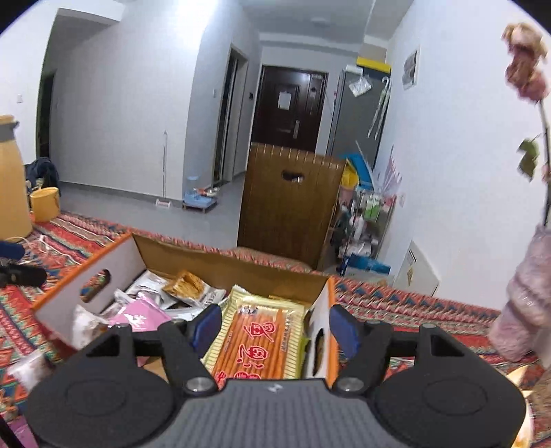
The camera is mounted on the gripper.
Q1. Which would the camera see as farther away: the point at (354, 181) or the point at (90, 191)?
A1. The point at (90, 191)

Q2. what's the real distance the point at (354, 181) to the point at (160, 140)
No need to be exact.
A2. Roughly 2.1 metres

Q3. How far back from the lens is the point at (247, 41)? No need to be exact.
A3. Roughly 2.9 metres

